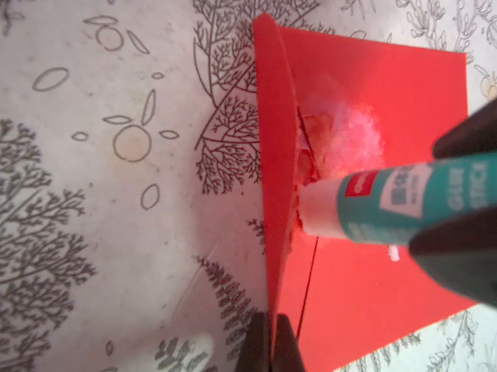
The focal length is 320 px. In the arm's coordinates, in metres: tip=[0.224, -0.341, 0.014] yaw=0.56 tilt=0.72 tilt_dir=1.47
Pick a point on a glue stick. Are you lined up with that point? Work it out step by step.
Glue stick: pixel (374, 206)
Where the gripper would land if lowered straight down: (271, 318)
Gap right in the picture ≈ 0.007 m
Gap up in the picture ≈ 0.035 m
Picture right, in the arm's axes = (cos(yaw), sin(yaw)) = (cos(0.56), sin(0.56)) = (0.847, 0.531)
Picture up, in the arm's axes = (-sin(yaw), cos(yaw)) = (-0.531, 0.847)
Move = gap right × picture right + gap up × picture up = 0.007 × (0.847, 0.531) + 0.035 × (-0.531, 0.847) = (-0.013, 0.033) m
Goal = tip + move = (0.224, -0.341) + (-0.013, 0.033) = (0.211, -0.308) m
Length of the move = √((-0.013)² + 0.033²) = 0.035 m
Lined up (within 0.02 m)? 0.035 ≥ 0.02, so no
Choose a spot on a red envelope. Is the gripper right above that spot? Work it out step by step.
Red envelope: pixel (374, 97)
Where the gripper would land if lowered straight down: (271, 318)
Gap right in the picture ≈ 0.041 m
Gap up in the picture ≈ 0.067 m
Picture right, in the arm's axes = (cos(yaw), sin(yaw)) = (cos(0.56), sin(0.56)) = (0.847, 0.531)
Picture up, in the arm's axes = (-sin(yaw), cos(yaw)) = (-0.531, 0.847)
Move = gap right × picture right + gap up × picture up = 0.041 × (0.847, 0.531) + 0.067 × (-0.531, 0.847) = (-0.001, 0.079) m
Goal = tip + move = (0.224, -0.341) + (-0.001, 0.079) = (0.223, -0.262) m
Length of the move = √((-0.001)² + 0.079²) = 0.079 m
Lined up (within 0.02 m)? 0.079 ≥ 0.02, so no
